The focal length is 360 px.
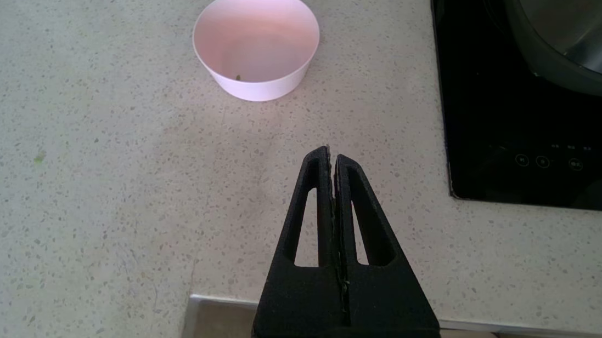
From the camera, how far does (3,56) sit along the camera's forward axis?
361 mm

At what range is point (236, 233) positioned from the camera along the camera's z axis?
0.282 m

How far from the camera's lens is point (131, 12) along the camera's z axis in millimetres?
390

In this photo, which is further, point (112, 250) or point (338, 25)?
point (338, 25)

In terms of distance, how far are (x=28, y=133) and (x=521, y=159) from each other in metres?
0.439

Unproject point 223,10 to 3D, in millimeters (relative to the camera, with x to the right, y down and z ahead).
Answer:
(-75, -152, 343)

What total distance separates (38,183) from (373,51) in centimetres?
33.3

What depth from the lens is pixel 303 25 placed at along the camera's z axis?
1.128ft

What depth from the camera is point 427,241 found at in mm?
281

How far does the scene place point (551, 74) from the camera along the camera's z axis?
13.34 inches

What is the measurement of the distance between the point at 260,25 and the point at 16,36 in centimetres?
26.3

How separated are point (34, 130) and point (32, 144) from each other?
16 mm

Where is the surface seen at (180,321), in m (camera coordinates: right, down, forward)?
(-0.087, 0.111, 0.253)

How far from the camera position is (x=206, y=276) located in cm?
26.7

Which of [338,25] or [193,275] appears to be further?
[338,25]

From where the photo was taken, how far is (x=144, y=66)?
0.356 metres

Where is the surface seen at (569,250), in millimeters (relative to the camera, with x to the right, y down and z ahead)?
(210, 64, 280)

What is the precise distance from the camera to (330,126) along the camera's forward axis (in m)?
0.328

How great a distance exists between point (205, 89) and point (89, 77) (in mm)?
119

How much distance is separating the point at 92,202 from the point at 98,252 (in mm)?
44
